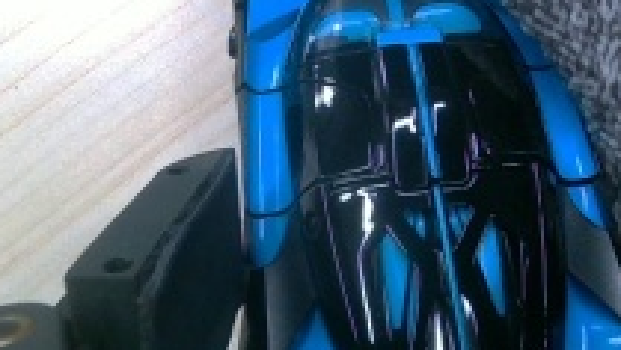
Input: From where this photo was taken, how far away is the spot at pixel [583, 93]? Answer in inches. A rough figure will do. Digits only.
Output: 5
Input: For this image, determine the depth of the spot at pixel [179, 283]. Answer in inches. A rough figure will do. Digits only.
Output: 3
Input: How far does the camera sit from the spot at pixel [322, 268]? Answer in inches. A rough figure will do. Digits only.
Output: 4
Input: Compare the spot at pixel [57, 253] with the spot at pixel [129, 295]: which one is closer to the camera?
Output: spot at pixel [129, 295]
